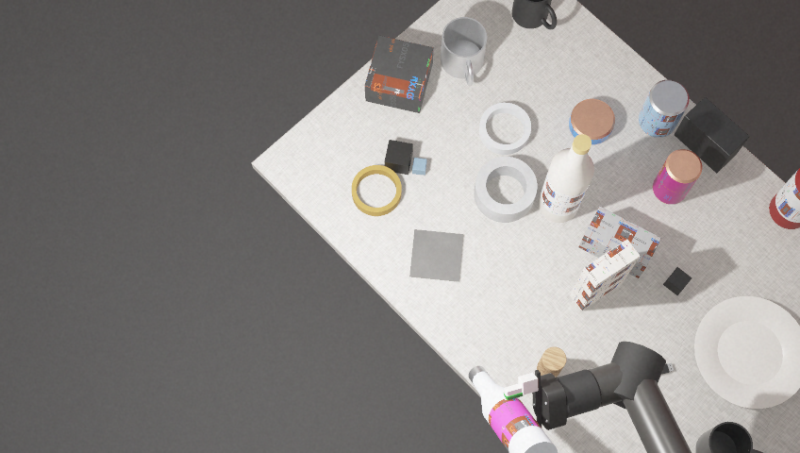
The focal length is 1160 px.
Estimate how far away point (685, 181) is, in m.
2.071
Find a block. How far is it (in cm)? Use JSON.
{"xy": [399, 157], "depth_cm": 216.5}
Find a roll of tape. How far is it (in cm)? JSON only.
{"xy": [376, 171], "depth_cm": 218.9}
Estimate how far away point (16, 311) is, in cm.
287.2
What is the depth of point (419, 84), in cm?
218.4
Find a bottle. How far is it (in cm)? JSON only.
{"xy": [509, 417], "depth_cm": 171.0}
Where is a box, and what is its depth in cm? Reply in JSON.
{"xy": [398, 74], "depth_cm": 219.1}
